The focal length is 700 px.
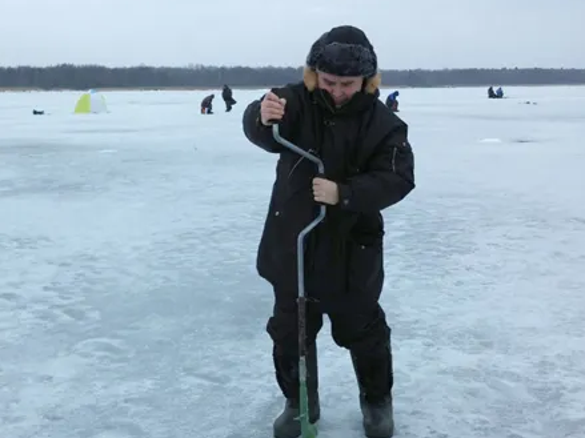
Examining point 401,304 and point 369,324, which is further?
point 401,304

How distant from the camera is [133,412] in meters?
3.20

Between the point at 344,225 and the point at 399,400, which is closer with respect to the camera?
the point at 344,225

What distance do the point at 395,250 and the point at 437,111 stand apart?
3146cm

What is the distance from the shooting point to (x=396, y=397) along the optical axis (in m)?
3.43

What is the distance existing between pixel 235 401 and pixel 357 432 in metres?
0.61

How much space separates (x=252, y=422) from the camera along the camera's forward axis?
10.3 ft

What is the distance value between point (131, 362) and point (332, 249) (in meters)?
1.59

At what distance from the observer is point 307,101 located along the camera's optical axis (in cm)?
273

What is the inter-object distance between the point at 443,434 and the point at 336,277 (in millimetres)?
893

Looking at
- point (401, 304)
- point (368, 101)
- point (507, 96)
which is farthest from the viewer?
point (507, 96)

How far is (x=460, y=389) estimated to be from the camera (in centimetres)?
350

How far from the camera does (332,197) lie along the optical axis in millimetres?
2507

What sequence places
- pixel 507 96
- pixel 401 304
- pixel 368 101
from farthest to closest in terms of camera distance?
1. pixel 507 96
2. pixel 401 304
3. pixel 368 101

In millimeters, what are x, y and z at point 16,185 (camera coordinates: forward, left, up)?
(10168, 4081, 497)

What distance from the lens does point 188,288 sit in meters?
5.15

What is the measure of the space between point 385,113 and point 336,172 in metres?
0.28

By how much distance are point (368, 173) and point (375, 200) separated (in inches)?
4.4

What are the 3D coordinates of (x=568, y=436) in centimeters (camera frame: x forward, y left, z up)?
(307, -116, -92)

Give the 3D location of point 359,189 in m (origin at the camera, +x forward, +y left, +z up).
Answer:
(2.51, -0.23, 0.10)

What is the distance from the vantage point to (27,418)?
311 cm

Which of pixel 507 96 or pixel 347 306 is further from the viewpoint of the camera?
pixel 507 96

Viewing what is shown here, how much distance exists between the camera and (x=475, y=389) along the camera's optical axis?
350 cm
